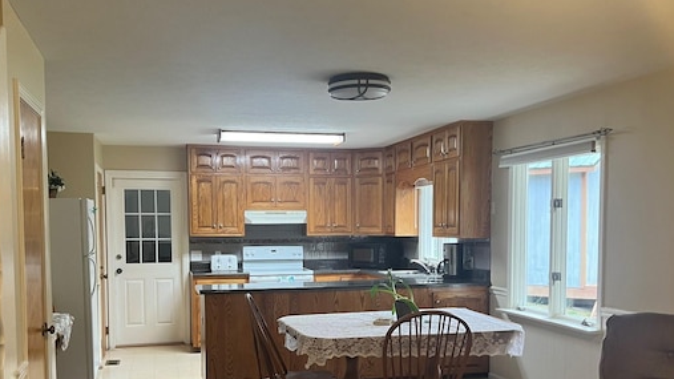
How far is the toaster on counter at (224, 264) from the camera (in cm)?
701.2
